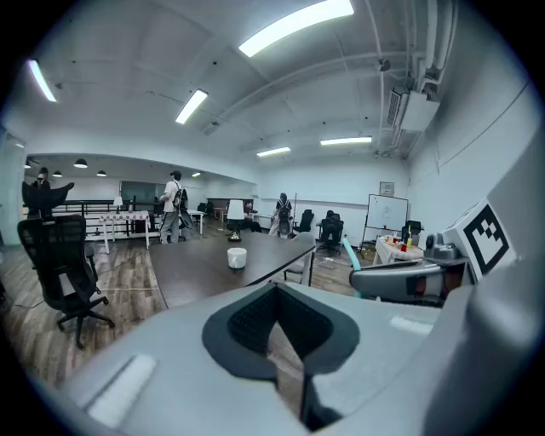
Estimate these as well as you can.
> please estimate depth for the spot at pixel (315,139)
342.3 cm
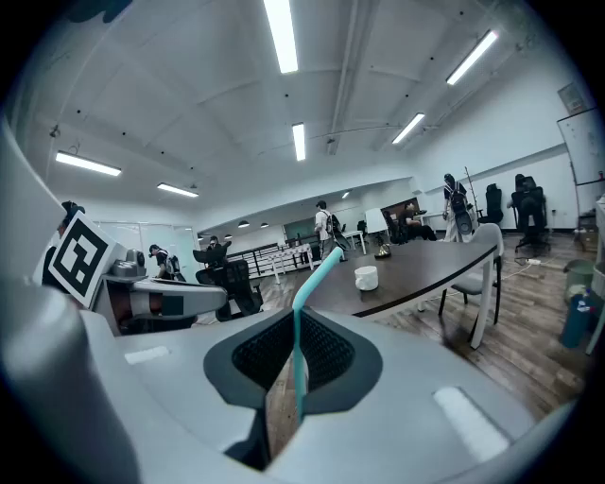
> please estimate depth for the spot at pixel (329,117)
271.5 cm
